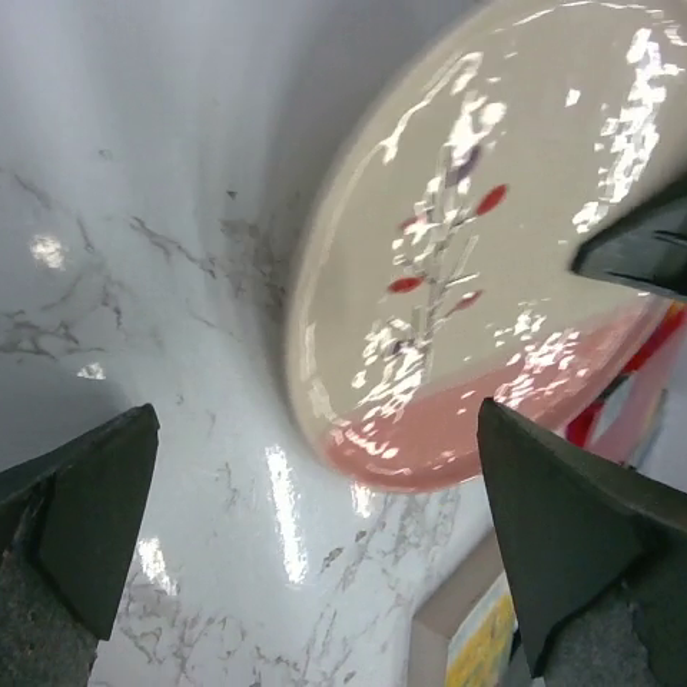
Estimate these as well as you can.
Is the plate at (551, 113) rightward of where the gripper currently is? Answer yes or no. Answer: Yes
Project the fingertip-to-plate vector onto the approach axis: how long is it? Answer: Only counting the approach direction, the plate is forward of the fingertip plane by 99 mm.
